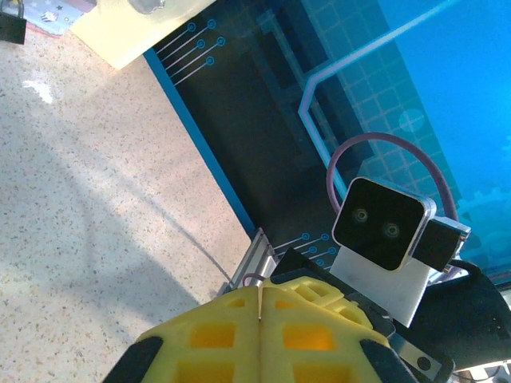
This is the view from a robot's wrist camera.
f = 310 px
by how far is the dark padlock above or below the gripper axis in the wrist cam image
3.2 in up
For alignment with the dark padlock, would you move the gripper left or right?
left
With 30 in more along my pointing direction, would I still be short of the dark padlock?
no
